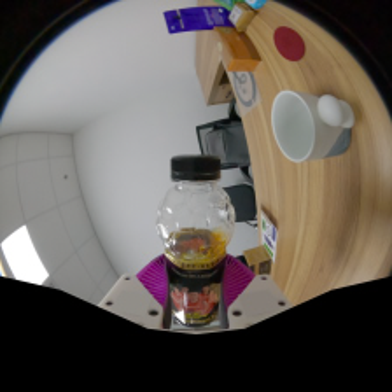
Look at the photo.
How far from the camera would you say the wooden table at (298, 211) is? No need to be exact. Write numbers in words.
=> One foot.
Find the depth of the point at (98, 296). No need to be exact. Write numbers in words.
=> Five feet.
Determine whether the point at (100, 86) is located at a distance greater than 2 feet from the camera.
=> Yes.
